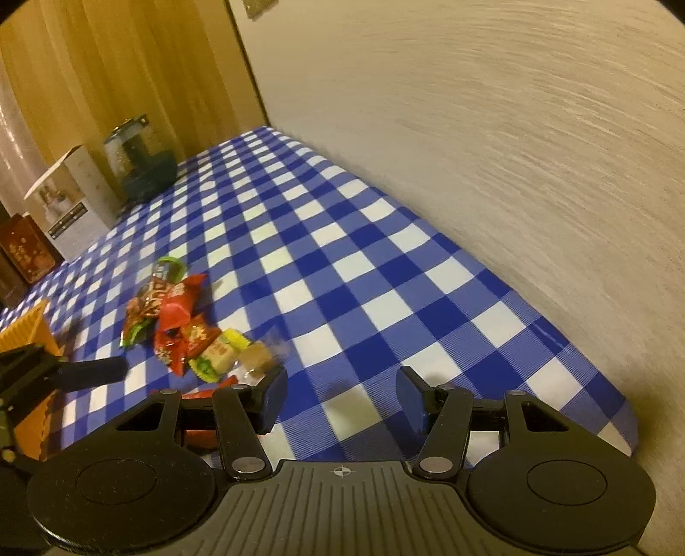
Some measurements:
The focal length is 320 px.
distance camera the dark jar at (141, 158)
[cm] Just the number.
48.0
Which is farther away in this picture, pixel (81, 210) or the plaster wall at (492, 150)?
pixel (81, 210)
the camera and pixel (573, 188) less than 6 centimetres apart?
Nope
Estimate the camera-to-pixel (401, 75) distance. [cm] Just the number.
19.8
